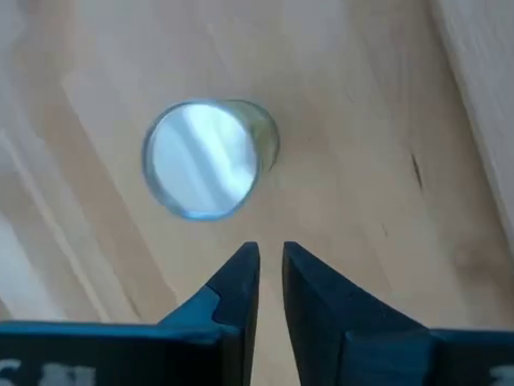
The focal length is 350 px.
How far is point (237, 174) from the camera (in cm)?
18.9
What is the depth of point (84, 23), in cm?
28.8
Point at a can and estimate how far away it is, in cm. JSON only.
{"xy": [210, 144], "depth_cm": 18.9}
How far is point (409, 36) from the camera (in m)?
0.236
